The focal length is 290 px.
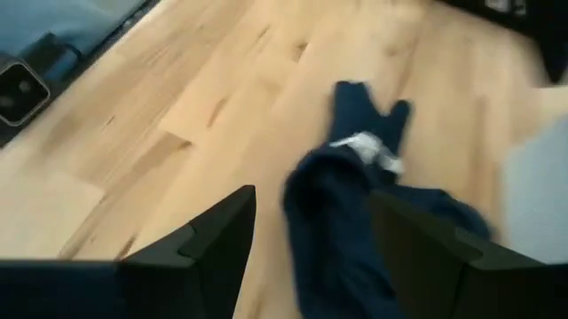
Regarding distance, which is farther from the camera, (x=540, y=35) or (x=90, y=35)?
(x=540, y=35)

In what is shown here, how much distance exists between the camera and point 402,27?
0.400m

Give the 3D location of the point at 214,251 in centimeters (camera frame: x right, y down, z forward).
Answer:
(-1.6, 2.2, 6.7)

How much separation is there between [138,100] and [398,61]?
1.022 feet

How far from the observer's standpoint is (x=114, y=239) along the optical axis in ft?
0.717

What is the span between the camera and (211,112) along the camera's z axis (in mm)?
290

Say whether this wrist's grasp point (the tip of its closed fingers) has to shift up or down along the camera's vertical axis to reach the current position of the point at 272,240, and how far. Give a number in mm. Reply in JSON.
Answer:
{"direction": "down", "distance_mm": 51}

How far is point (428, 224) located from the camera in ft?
0.248

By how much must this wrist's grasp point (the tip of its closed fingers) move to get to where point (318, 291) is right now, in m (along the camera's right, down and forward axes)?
(0.015, 0.077, 0.098)

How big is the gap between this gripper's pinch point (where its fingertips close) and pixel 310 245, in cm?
11.9

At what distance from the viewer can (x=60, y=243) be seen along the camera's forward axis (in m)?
0.213

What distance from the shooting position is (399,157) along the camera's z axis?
30.2 centimetres

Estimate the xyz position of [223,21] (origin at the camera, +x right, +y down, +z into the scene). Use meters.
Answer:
(-0.074, -0.170, 0.353)

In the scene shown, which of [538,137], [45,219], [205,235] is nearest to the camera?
[205,235]

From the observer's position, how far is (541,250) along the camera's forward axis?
0.745ft

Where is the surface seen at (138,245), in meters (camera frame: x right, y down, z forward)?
(-0.111, 0.067, 0.218)

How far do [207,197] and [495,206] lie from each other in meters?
0.284

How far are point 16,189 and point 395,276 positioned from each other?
0.936ft

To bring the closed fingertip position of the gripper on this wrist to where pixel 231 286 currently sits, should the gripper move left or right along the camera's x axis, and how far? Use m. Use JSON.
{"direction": "left", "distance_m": 0.026}

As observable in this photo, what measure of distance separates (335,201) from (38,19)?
348 mm

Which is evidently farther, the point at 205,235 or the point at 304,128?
the point at 304,128

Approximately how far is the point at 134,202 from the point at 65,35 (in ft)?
0.648

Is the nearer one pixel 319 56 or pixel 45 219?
pixel 45 219

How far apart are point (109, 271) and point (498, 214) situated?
0.343 meters

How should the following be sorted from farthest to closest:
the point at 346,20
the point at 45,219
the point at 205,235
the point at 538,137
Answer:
the point at 346,20 > the point at 538,137 > the point at 45,219 > the point at 205,235

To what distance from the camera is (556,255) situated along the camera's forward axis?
8.45 inches

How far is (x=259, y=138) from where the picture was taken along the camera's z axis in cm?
28.7
